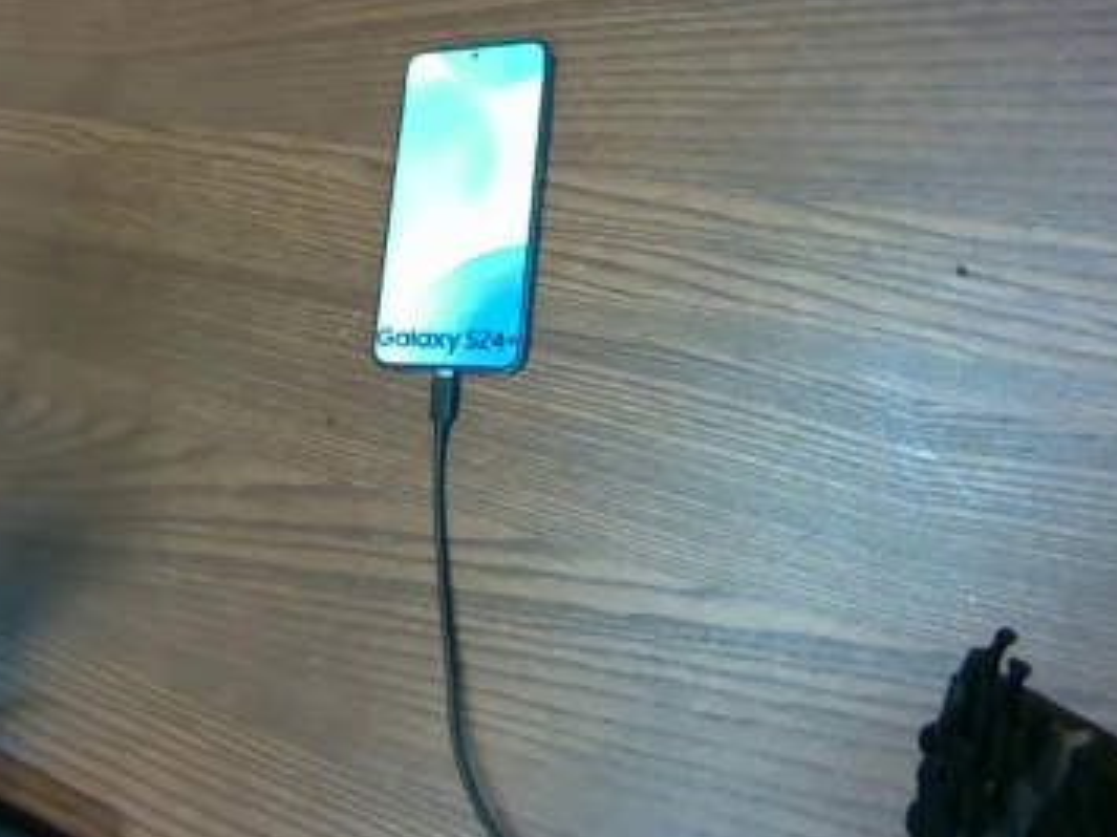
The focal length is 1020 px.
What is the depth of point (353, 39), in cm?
53.6
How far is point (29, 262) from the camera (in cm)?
59.8
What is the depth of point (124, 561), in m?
0.528
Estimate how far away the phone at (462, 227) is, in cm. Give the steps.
True size: about 15.8 cm
Edges: (448, 369), (480, 46)
Apparent size = sqrt((480 - 448)^2 + (369 - 46)^2) = 325 px
Distance from the camera = focal length * true size / apparent size = 1020 * 15.8 / 325 = 49.6 cm
